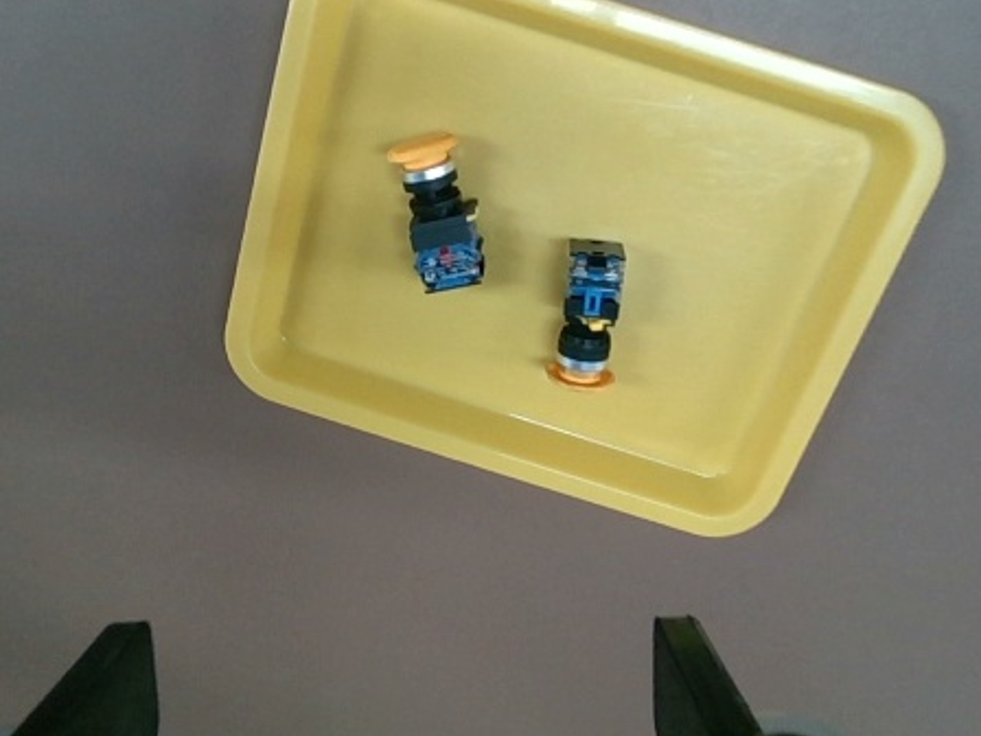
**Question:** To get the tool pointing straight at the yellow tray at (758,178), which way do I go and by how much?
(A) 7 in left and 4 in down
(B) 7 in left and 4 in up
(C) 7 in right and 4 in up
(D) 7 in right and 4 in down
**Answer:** (C)

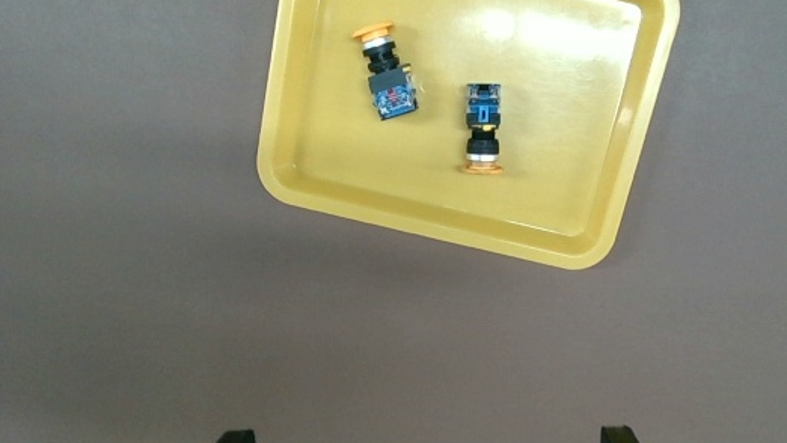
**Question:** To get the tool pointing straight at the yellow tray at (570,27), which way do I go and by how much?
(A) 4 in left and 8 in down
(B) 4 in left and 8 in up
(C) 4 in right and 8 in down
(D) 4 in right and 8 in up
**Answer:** (D)

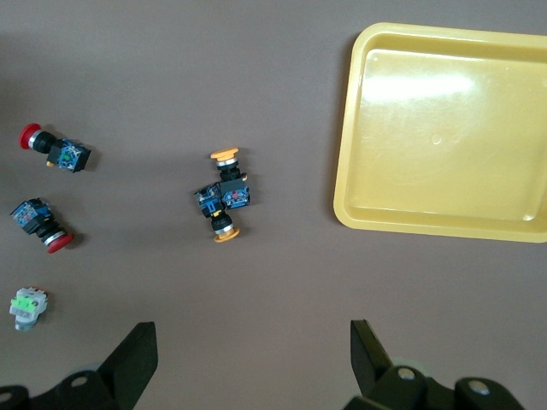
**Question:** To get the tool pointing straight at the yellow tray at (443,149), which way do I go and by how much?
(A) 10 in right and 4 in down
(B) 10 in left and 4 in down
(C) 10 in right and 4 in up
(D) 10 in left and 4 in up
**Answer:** (C)

